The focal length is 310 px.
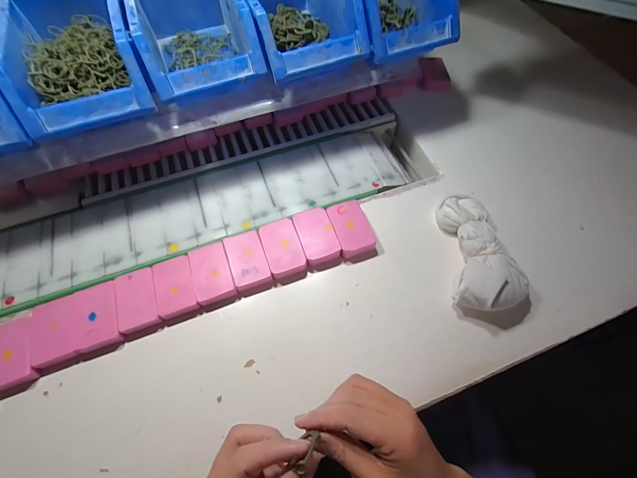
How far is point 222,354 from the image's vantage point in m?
0.343

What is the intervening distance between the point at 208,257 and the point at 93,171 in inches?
9.50

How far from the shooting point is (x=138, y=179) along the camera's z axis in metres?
0.456

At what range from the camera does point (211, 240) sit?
398 millimetres

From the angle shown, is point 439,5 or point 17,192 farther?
point 17,192

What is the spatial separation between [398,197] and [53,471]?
1.597ft

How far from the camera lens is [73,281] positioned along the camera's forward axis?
1.218 ft

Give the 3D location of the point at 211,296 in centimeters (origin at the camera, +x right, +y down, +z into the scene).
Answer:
(-12.5, 6.7, 35.7)

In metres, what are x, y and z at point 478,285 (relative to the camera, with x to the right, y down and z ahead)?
(0.175, 0.051, 0.335)

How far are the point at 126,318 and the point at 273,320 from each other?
0.537 ft

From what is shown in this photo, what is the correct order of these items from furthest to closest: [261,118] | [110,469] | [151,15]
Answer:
[261,118] > [151,15] > [110,469]

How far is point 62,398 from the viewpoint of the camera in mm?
321

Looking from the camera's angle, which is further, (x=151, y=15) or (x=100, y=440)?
(x=151, y=15)

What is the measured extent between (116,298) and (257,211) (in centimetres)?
19.5

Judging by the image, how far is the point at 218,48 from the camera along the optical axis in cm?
40.8

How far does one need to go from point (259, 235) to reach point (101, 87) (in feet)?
0.762

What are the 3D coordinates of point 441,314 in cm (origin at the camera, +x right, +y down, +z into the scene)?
(14.5, 8.9, 36.0)

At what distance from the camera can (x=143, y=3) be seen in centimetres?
38.9

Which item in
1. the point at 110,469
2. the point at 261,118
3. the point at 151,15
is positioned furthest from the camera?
the point at 261,118

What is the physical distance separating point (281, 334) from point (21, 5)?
471 mm

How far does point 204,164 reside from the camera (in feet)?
1.535

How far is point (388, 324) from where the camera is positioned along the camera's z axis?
359 millimetres
